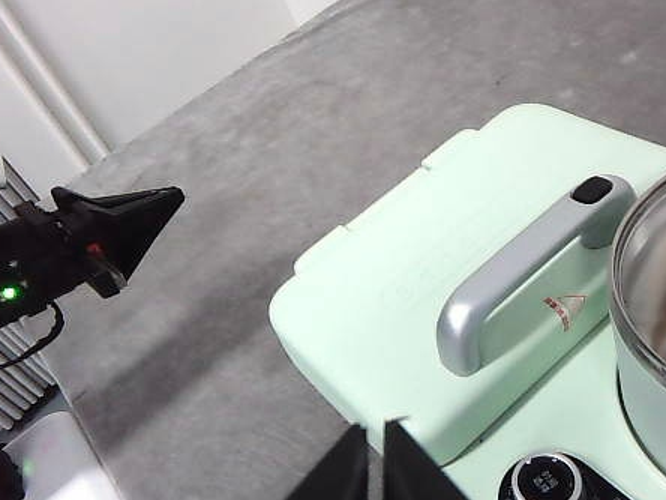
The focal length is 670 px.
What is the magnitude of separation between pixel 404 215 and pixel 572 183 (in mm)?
109

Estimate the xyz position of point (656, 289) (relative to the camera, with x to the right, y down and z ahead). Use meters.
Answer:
(0.154, 0.018, 0.314)

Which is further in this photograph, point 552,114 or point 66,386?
point 66,386

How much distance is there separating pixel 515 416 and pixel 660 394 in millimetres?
103

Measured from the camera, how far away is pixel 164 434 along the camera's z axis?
0.513m

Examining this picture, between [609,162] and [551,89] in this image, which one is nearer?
[609,162]

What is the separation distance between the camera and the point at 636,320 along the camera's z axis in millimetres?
300

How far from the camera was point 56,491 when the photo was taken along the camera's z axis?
51.9 centimetres

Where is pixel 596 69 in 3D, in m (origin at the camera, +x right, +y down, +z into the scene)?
(0.249, -0.170, 0.638)

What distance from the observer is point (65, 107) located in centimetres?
160.4

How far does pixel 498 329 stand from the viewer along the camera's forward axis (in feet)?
1.157

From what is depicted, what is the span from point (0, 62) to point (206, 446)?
1301 millimetres

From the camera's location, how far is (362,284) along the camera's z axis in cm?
42.4

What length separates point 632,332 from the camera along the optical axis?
27.2cm

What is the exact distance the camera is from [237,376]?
0.527m

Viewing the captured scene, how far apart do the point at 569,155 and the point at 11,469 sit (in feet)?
1.559

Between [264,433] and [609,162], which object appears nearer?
[609,162]
